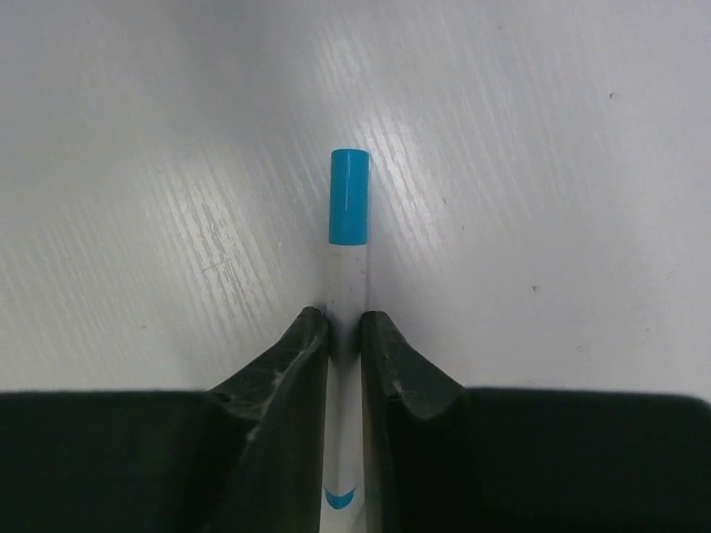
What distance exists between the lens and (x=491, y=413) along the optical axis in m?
0.03

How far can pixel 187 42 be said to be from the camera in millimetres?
138

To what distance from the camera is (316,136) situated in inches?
5.62

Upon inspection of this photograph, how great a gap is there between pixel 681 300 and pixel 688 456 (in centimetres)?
15.3

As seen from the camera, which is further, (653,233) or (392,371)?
(653,233)

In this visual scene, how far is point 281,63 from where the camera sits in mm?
140

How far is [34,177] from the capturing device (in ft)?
0.47

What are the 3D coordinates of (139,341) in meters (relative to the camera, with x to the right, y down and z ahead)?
(-0.074, 0.027, 0.151)

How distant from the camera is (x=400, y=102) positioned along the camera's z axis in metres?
0.14

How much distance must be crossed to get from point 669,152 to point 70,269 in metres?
0.21

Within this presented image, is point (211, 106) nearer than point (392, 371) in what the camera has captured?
No

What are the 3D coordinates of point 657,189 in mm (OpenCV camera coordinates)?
(104, -25, 147)

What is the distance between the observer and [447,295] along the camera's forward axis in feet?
0.49

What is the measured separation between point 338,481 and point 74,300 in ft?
0.36

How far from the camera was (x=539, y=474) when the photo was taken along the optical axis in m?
0.03

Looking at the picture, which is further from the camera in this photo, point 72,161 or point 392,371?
point 72,161

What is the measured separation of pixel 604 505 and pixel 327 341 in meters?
0.10

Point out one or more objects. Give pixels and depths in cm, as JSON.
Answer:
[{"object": "thin white pen", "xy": [346, 278], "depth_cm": 13.6}, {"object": "light blue pen cap", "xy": [348, 195], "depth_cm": 13.3}]
